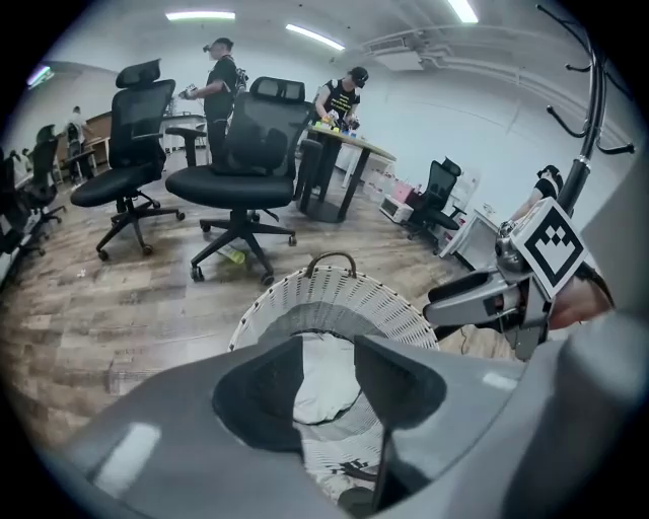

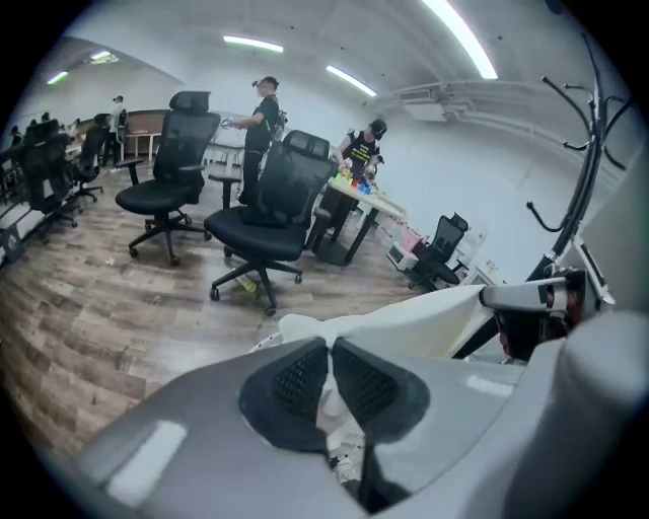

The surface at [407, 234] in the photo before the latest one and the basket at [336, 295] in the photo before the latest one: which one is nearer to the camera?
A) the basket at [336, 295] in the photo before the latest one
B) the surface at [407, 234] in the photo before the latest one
A
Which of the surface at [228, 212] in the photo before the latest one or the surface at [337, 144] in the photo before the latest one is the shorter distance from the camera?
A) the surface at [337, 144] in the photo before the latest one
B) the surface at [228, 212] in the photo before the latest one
B
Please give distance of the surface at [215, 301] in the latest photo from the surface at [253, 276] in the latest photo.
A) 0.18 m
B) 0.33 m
B
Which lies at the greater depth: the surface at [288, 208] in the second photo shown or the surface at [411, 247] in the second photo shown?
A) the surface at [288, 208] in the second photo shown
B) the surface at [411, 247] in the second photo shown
B
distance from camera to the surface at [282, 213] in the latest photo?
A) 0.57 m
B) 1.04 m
B
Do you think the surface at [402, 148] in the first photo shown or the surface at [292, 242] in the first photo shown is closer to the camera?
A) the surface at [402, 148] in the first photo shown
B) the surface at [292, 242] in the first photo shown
B
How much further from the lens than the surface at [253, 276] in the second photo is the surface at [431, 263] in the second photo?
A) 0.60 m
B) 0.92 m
A
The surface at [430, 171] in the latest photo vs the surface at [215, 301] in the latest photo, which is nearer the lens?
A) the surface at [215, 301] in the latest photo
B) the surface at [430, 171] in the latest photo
A
